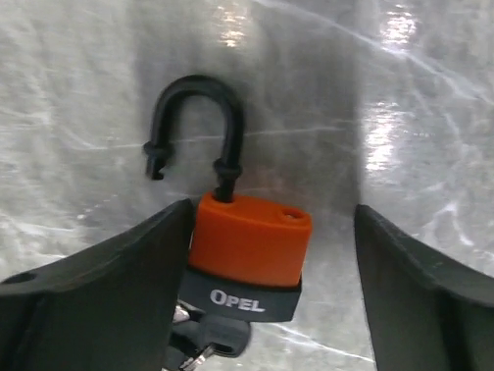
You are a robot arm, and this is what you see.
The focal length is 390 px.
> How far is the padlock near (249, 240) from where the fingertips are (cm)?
About 2.3 cm straight-line.
